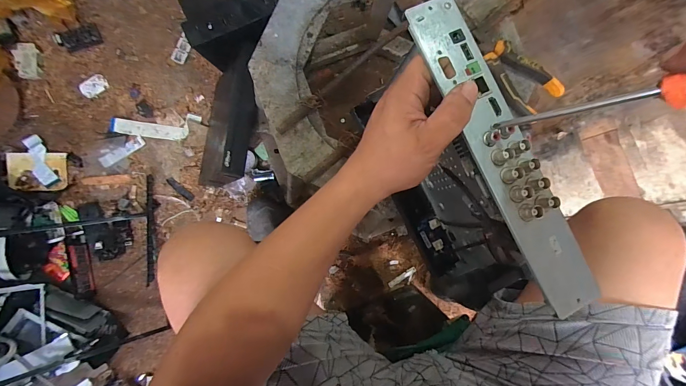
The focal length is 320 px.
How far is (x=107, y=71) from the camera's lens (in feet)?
2.60

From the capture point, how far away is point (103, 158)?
0.76m

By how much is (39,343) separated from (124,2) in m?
0.78

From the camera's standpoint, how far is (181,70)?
31.91 inches

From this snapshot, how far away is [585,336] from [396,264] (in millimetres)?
474

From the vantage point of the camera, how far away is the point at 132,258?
29.86 inches

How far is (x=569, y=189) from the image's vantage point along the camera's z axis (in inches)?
28.37

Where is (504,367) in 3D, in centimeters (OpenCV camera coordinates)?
(20.0, 21.5, 39.4)

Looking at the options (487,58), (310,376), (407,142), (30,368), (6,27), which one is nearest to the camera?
(407,142)

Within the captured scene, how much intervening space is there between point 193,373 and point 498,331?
37.9cm

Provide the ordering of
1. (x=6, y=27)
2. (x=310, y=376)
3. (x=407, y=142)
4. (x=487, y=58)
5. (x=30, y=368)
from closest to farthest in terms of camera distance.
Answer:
(x=407, y=142)
(x=310, y=376)
(x=487, y=58)
(x=30, y=368)
(x=6, y=27)

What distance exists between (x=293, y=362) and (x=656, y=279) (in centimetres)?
40.0

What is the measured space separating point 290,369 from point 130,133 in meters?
0.73

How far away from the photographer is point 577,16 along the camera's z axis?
1.916 ft

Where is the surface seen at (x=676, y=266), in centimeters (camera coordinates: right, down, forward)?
(37.4, 8.3, 35.8)

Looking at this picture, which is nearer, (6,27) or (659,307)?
(659,307)

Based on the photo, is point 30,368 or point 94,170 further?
point 94,170

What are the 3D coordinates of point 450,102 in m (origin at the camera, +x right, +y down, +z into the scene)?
(0.075, -0.063, 0.222)

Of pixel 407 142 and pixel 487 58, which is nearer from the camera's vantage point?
pixel 407 142

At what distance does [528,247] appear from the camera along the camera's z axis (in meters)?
0.23

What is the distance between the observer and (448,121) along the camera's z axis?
0.22 metres

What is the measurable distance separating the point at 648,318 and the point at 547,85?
0.32 meters

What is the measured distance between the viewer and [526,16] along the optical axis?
0.64 m
